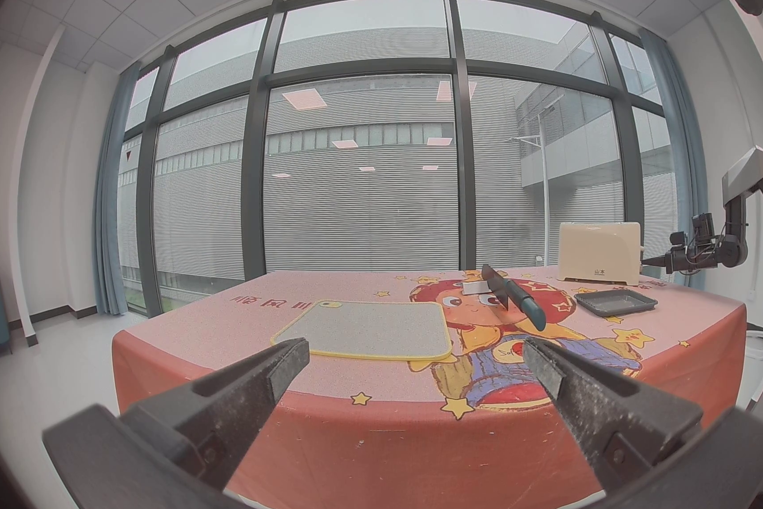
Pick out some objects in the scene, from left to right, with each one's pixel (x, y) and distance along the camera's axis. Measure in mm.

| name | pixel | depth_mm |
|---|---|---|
| grey cutting board | [387, 331] | 339 |
| black knife | [504, 289] | 389 |
| cream toaster | [611, 252] | 473 |

